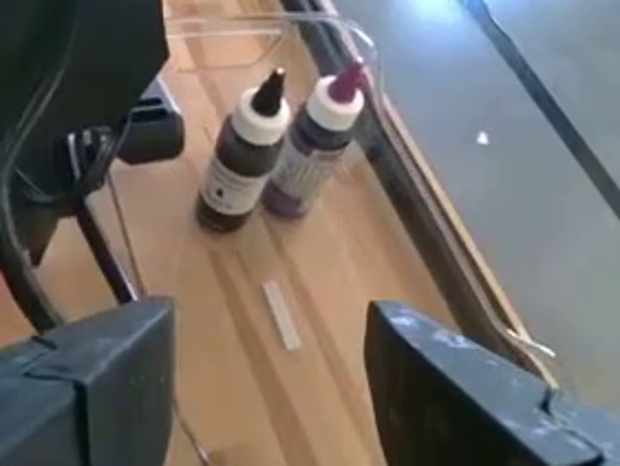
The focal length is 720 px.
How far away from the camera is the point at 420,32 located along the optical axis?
202.2 centimetres

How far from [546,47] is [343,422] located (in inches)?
79.14

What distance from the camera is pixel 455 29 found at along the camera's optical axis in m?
2.081

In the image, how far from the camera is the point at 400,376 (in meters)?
0.093

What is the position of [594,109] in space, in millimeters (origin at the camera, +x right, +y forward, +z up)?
(779, 2088, 346)

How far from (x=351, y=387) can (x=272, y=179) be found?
0.129m

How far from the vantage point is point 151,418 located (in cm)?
8.4

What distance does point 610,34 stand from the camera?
2.329 metres

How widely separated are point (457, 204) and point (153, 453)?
1.659m

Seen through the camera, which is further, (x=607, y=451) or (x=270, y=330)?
(x=270, y=330)

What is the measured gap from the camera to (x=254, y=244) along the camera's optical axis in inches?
17.11

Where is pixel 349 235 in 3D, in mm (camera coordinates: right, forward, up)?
(24, 464, -1)

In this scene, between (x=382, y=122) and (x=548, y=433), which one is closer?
(x=548, y=433)

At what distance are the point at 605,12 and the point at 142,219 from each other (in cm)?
234.0

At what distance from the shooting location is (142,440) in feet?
0.264

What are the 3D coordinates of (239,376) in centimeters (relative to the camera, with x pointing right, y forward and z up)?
(-3.9, 38.6, -7.7)

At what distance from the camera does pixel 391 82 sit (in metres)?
1.866

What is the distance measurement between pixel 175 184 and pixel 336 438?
0.177m

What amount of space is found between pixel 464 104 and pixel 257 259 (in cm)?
158.0

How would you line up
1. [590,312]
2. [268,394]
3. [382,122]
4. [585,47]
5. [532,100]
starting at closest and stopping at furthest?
[268,394] < [382,122] < [590,312] < [532,100] < [585,47]

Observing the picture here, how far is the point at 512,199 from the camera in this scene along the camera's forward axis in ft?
5.839

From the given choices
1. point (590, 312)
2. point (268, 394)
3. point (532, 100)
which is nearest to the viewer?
point (268, 394)

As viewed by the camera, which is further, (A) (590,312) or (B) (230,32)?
(A) (590,312)
